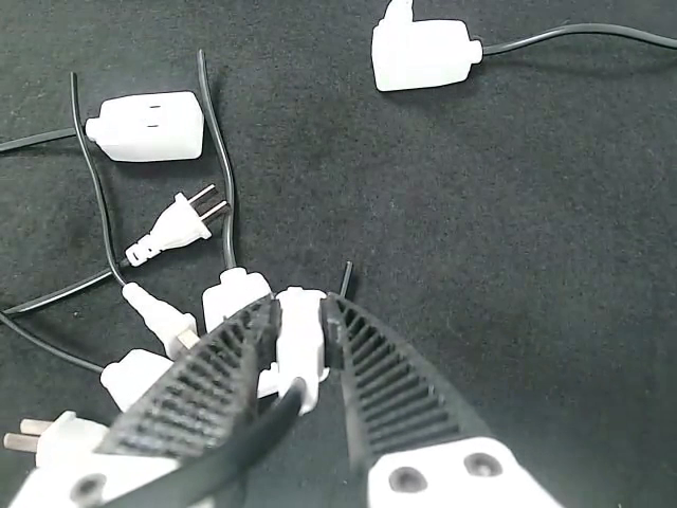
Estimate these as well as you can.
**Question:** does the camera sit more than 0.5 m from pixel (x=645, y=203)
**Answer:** No

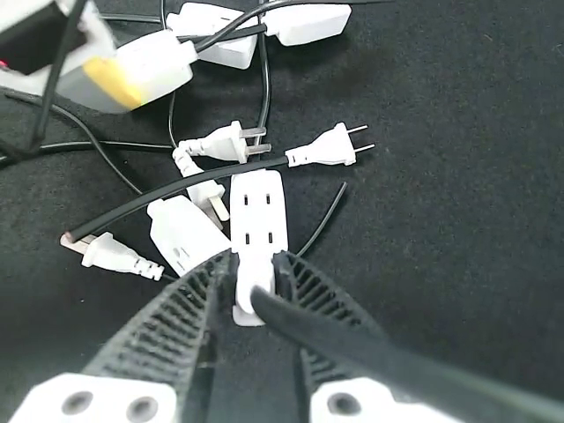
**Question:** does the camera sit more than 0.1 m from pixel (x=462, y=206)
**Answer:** Yes

